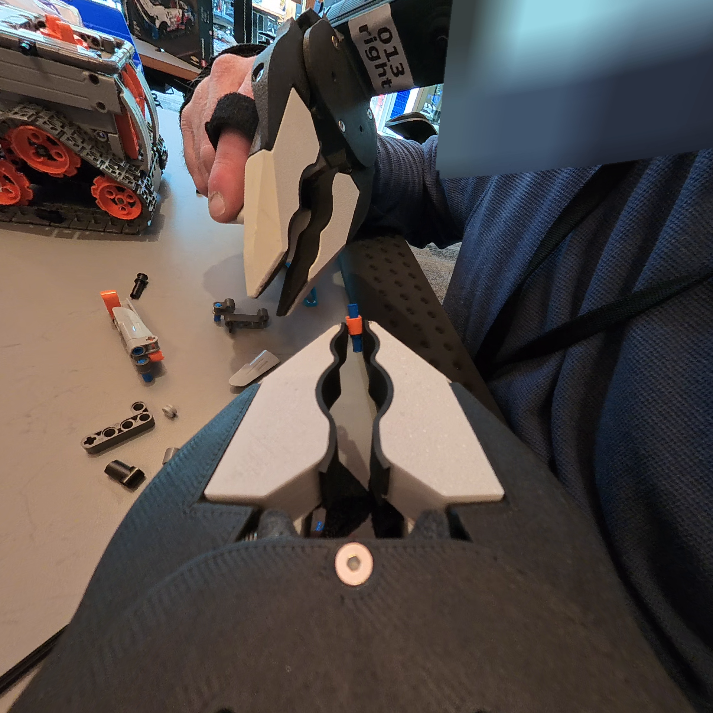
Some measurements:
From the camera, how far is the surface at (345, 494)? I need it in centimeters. 17.6 cm
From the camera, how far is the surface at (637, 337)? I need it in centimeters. 15.5 cm
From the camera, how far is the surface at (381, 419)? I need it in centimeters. 8.2 cm
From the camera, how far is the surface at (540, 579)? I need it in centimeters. 5.1 cm
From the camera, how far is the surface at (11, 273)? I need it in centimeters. 21.2 cm
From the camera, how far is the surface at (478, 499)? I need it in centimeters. 6.3 cm
